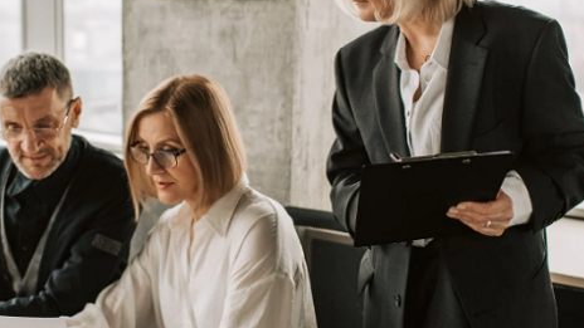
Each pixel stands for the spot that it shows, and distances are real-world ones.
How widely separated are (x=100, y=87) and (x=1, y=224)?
6.09 ft

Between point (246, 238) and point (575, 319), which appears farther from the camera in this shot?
point (575, 319)

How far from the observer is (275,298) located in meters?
1.72

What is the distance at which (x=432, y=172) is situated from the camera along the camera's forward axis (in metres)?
1.45

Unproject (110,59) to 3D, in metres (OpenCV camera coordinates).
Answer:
(-0.85, -0.49, 3.88)

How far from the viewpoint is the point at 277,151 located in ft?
10.0

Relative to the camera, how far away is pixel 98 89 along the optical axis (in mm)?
3950

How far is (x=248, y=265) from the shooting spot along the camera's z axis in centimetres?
175

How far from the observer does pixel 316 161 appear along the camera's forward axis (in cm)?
297

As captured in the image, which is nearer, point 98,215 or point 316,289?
point 98,215

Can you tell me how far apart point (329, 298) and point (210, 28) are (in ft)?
3.68

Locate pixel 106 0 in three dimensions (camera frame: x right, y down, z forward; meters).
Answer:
(-0.86, -0.75, 3.83)

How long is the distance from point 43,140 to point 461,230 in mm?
1080

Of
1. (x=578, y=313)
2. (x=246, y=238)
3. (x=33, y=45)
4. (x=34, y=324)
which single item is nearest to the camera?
(x=34, y=324)

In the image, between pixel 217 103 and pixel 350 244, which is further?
pixel 350 244

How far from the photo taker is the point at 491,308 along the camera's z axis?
5.37 feet

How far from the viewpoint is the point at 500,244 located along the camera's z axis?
165 centimetres

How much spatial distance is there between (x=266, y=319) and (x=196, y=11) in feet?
5.74

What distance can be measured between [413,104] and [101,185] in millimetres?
871

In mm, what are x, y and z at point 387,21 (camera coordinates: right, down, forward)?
(186, -280, 1668)

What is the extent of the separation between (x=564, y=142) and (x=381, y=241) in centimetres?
40

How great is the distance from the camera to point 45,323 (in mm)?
1489

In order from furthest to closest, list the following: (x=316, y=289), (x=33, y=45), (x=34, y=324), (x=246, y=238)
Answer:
1. (x=33, y=45)
2. (x=316, y=289)
3. (x=246, y=238)
4. (x=34, y=324)
